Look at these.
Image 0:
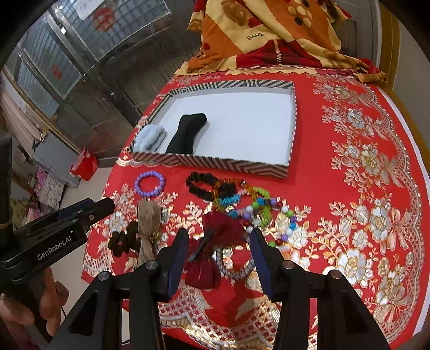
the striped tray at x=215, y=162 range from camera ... 247 millimeters
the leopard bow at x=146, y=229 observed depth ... 231 millimeters
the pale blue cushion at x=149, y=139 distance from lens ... 317 millimeters
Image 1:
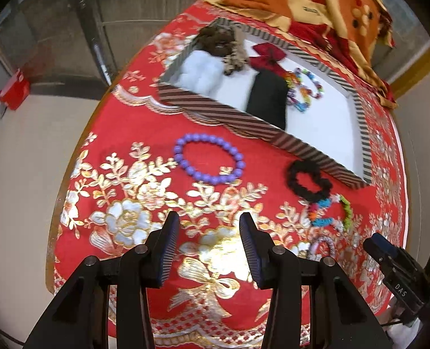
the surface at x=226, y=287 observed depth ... 160 millimeters
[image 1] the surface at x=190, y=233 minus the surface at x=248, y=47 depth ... -93 millimeters
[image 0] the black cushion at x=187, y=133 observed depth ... 289 millimeters
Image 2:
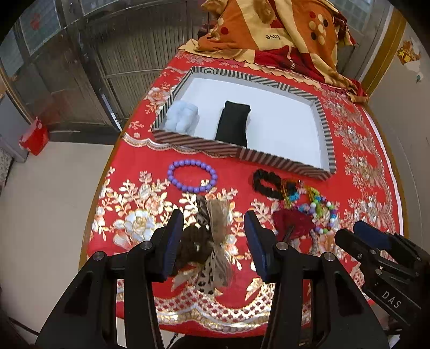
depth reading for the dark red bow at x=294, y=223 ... 209 millimeters
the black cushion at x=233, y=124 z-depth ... 270 millimeters
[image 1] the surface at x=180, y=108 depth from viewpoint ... 203 millimeters
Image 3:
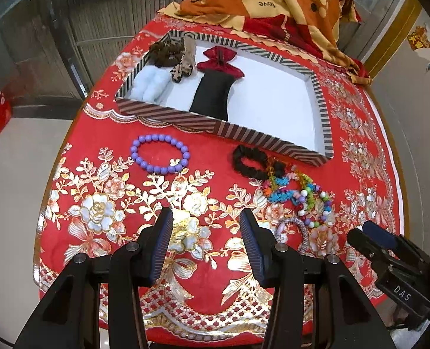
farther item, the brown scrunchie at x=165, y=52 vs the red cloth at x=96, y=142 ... The brown scrunchie
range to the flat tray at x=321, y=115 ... 280 millimeters
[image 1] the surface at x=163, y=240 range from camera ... 87 millimeters
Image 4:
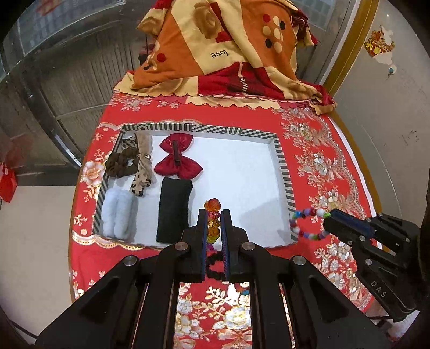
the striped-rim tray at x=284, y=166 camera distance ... 296 millimeters
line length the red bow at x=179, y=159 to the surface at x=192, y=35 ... 393 millimeters
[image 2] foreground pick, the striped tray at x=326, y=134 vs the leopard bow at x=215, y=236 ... The leopard bow
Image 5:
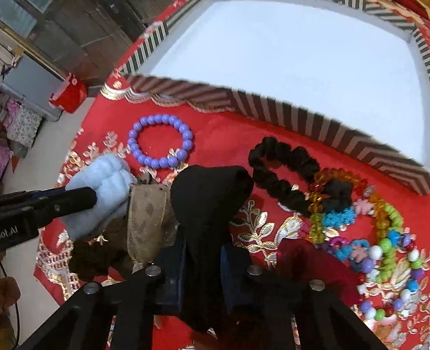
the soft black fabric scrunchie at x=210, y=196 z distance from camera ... 108 millimeters
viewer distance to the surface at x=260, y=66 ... 180 millimeters
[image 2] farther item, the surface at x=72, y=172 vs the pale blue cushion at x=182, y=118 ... The surface at x=72, y=172
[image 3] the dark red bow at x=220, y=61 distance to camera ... 284 millimeters
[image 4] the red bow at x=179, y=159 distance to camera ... 296 millimeters
